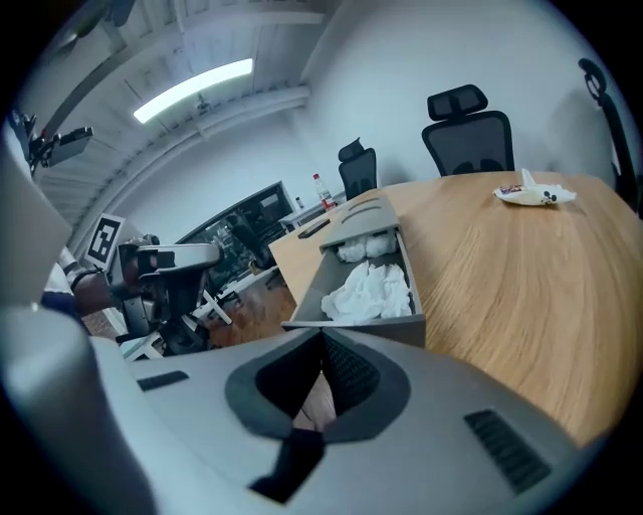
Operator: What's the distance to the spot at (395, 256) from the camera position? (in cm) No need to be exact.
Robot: Around 19 centimetres.
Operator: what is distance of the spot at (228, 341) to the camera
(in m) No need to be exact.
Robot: Around 1.43 metres.
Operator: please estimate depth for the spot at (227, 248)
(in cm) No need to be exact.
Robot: Around 251 centimetres.
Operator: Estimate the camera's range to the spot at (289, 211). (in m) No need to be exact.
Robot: Around 2.78 metres.
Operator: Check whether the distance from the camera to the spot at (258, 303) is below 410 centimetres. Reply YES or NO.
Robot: YES.
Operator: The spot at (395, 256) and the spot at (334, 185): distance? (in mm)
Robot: Around 2609 millimetres.
